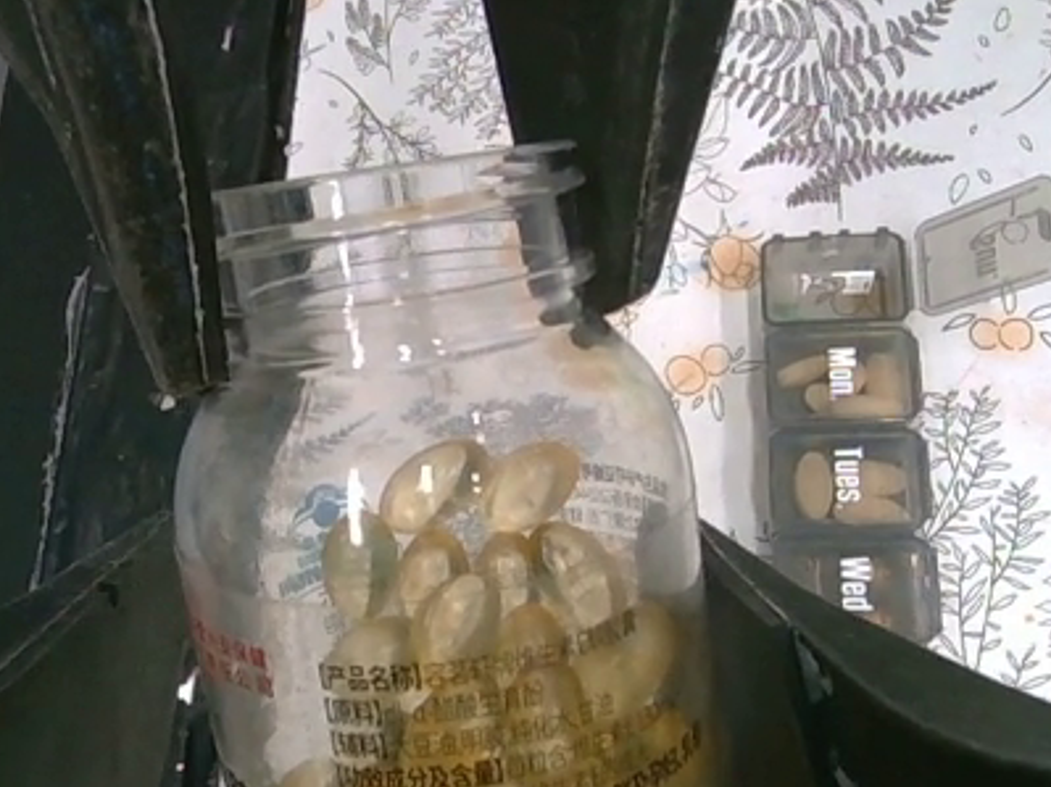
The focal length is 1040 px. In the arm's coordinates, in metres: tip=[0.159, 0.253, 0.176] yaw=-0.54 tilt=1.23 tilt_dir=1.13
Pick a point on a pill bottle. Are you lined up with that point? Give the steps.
Pill bottle: at (441, 561)
Where the gripper would land if lowered vertically: (423, 536)
Offset right in the picture ≈ 0.017 m
Offset up in the picture ≈ -0.015 m
Picture right, in the arm's axes = (cos(yaw), sin(yaw)) = (cos(-0.54), sin(-0.54)) = (0.858, -0.514)
Picture up, in the arm's axes = (-sin(yaw), cos(yaw)) = (0.514, 0.858)
Move = offset right × picture right + offset up × picture up = 0.017 × (0.858, -0.514) + (-0.015) × (0.514, 0.858) = (0.007, -0.022) m
New position = tip + move = (0.159, 0.253) + (0.007, -0.022) = (0.166, 0.231) m
Length of the move = √(0.007² + (-0.022)²) = 0.023 m
Lined up (within 0.02 m)? 0.023 ≥ 0.02, so no
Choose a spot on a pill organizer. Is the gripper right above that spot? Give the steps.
Pill organizer: at (849, 496)
Where the gripper would land if lowered vertically: (423, 536)
Offset right in the picture ≈ 0.076 m
Offset up in the picture ≈ 0.036 m
Picture right, in the arm's axes = (cos(yaw), sin(yaw)) = (cos(-0.54), sin(-0.54)) = (0.858, -0.514)
Picture up, in the arm's axes = (-sin(yaw), cos(yaw)) = (0.514, 0.858)
Move = offset right × picture right + offset up × picture up = 0.076 × (0.858, -0.514) + 0.036 × (0.514, 0.858) = (0.084, -0.008) m
New position = tip + move = (0.159, 0.253) + (0.084, -0.008) = (0.243, 0.245) m
Length of the move = √(0.084² + (-0.008)²) = 0.084 m
Lined up (within 0.02 m)? 0.084 ≥ 0.02, so no
